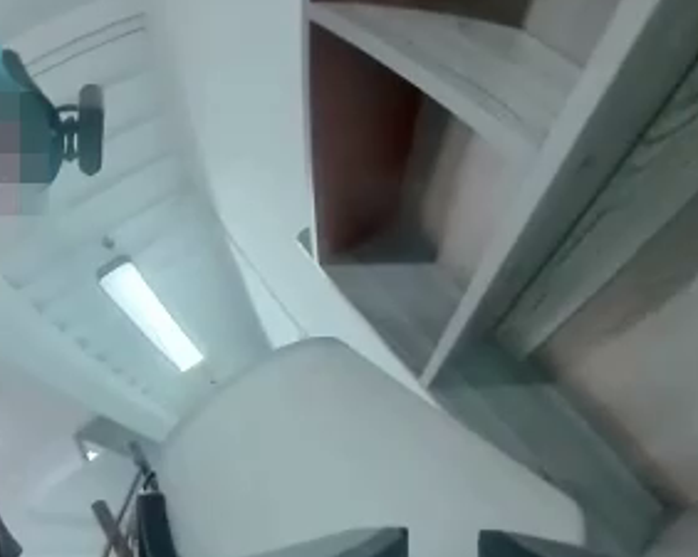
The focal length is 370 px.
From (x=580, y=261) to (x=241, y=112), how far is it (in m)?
0.90

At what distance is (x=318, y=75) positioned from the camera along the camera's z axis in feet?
0.94

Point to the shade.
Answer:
(308, 439)

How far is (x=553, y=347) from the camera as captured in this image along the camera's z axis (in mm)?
356

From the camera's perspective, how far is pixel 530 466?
0.34m

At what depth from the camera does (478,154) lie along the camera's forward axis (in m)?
0.34

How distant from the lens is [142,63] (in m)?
1.59

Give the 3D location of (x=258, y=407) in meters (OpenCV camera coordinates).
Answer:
(-0.041, 0.055, 0.160)

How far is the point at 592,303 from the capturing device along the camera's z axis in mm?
287

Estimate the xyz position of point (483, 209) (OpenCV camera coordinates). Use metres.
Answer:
(0.136, -0.075, 0.371)

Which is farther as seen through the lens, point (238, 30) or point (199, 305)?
point (199, 305)

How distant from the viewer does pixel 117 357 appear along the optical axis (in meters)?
2.76

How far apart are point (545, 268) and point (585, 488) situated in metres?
0.27

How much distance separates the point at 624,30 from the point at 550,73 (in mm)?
121

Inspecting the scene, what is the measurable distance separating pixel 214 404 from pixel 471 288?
166mm

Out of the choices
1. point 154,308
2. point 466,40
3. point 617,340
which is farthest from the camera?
point 154,308

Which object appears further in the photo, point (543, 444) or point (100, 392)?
point (100, 392)

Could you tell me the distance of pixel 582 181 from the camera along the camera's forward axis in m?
0.18
